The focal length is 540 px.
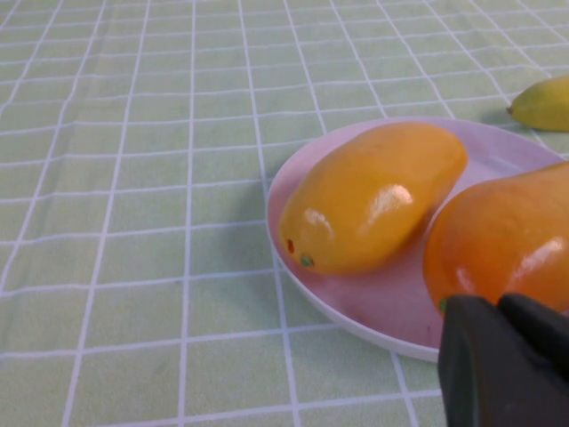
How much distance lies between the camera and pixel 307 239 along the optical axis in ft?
0.816

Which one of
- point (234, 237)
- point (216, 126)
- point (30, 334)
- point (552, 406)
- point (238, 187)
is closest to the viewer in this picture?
point (552, 406)

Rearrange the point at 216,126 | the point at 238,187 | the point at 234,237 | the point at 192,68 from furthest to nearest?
the point at 192,68
the point at 216,126
the point at 238,187
the point at 234,237

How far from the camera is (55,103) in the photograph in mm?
422

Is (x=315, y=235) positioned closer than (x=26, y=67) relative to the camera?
Yes

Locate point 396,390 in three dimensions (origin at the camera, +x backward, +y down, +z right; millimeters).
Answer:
(-235, 71, 50)

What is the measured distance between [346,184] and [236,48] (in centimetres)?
28.4

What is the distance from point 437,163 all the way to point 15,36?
1.430 feet

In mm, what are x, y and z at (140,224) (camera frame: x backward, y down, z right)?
(-317, -1, -82)

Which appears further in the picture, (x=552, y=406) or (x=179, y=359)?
(x=179, y=359)

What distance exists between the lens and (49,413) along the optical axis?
0.755ft

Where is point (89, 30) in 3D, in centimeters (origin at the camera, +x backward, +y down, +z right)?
(-52.2, -18.7, -18.4)

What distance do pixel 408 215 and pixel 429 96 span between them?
0.656 feet

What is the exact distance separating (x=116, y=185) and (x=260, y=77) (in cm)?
16.7

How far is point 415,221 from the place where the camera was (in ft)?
0.841

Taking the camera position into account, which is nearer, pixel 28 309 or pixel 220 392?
pixel 220 392

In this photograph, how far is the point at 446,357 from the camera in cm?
11.0

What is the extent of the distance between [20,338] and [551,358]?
243 mm

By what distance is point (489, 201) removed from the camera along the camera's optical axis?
23.2 centimetres

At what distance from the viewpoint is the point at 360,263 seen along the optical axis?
25.0 cm

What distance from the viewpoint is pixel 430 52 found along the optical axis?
0.475 m

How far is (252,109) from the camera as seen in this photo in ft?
1.347

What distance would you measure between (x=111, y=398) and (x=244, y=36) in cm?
37.3
